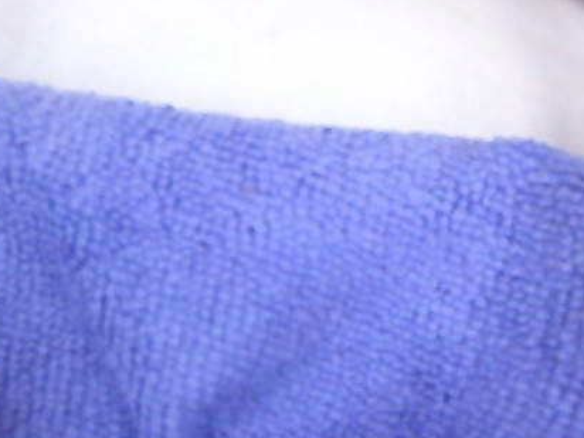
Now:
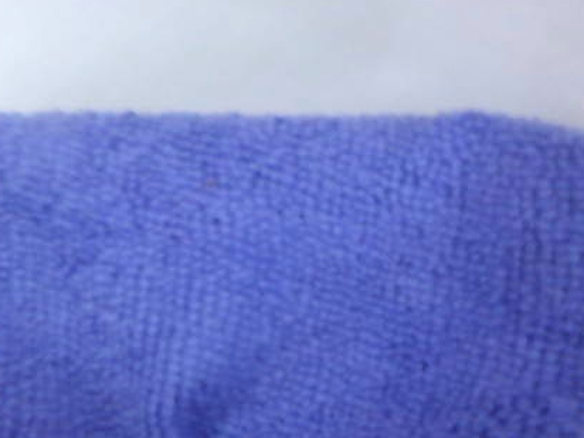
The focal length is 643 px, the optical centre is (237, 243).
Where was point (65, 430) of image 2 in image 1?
moved
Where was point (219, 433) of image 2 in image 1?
moved
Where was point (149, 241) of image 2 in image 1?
moved
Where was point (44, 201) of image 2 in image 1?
moved
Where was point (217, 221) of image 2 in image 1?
moved
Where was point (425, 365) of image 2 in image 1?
moved
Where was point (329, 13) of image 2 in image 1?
out of view
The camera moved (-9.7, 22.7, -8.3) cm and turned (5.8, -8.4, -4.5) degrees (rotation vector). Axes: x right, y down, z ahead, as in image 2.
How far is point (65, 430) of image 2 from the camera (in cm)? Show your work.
In image 1: it moved, so can't triangulate
Depth by eye ≈ 10.2 cm
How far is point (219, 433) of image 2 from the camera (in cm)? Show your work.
In image 1: it moved, so can't triangulate
Depth by eye ≈ 10.4 cm
